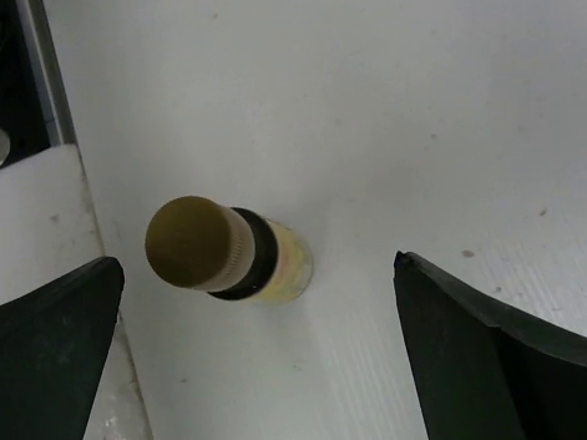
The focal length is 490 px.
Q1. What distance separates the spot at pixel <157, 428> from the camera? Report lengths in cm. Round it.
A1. 29 centimetres

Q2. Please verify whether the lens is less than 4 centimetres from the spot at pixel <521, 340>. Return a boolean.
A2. false

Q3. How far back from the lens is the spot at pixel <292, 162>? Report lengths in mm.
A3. 299 millimetres

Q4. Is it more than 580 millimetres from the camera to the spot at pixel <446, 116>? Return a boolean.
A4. false

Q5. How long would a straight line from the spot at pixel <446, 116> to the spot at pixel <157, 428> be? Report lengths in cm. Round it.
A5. 25 centimetres

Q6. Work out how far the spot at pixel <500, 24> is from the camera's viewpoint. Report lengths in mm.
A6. 292 millimetres

